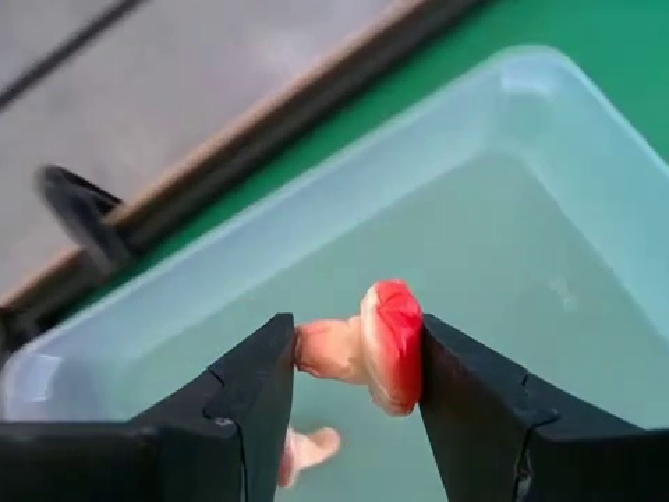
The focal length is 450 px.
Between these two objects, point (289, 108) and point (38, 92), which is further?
point (38, 92)

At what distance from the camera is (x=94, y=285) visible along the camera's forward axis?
9.48 inches

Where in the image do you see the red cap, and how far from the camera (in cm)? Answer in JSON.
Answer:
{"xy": [407, 347], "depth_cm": 9.1}

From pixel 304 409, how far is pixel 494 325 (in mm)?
99

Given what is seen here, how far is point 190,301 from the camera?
23.5 centimetres

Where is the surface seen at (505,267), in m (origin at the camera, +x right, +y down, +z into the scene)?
(0.082, 0.008, 0.219)

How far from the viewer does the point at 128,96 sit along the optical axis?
119.6 centimetres

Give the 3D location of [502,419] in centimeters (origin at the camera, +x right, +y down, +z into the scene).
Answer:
(2.5, 2.5, 6.6)

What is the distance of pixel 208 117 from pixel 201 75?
13.3 cm

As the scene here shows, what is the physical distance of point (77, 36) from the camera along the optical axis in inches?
51.59

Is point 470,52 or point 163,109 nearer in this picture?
point 470,52

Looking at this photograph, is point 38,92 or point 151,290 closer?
point 151,290

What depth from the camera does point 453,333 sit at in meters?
0.094

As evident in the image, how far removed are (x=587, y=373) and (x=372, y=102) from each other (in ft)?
0.565

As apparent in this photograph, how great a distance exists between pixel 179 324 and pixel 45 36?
1.540 m

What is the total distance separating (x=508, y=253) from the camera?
0.221 m

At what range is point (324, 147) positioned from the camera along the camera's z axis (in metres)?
0.252

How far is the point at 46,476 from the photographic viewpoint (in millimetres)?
34
